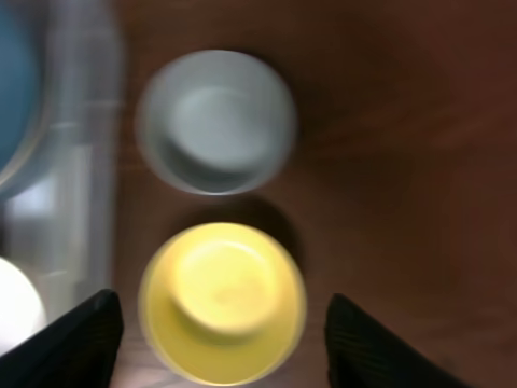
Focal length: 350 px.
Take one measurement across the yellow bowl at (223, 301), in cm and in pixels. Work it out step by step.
Physical size ≈ 12.7 cm
Edge pixels: (140, 304), (305, 304)
Apparent size = 305 − 140 = 165 px
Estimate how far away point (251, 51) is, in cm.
33.6
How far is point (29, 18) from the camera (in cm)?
34.6
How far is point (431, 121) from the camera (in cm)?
32.1
